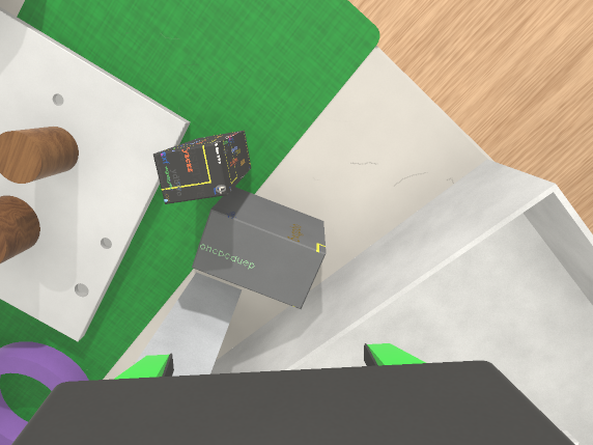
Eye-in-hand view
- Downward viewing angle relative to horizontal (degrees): 74 degrees
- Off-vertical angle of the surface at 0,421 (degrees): 0 degrees
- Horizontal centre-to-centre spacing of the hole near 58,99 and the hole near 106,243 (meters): 0.106m
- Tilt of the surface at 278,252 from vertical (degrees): 90 degrees
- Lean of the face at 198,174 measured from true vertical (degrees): 90 degrees
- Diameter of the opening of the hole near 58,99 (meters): 0.008m
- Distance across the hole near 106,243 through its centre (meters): 0.009m
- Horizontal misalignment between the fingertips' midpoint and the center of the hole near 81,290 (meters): 0.180m
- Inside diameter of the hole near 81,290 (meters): 0.012m
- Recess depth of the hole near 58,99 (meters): 0.004m
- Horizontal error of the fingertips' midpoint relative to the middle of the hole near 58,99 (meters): 0.182m
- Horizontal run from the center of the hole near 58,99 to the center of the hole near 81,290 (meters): 0.144m
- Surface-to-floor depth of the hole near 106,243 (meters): 0.005m
